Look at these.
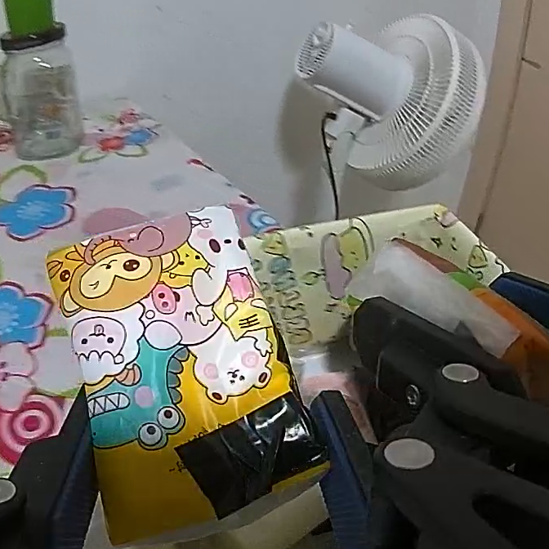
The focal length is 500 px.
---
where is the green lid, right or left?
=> left
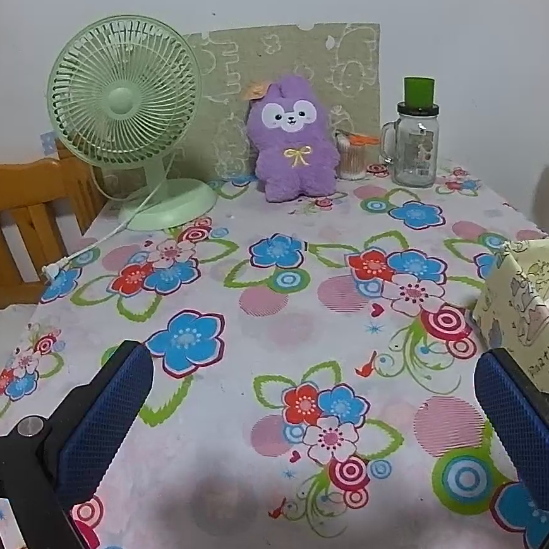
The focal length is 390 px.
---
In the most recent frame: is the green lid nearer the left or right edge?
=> right
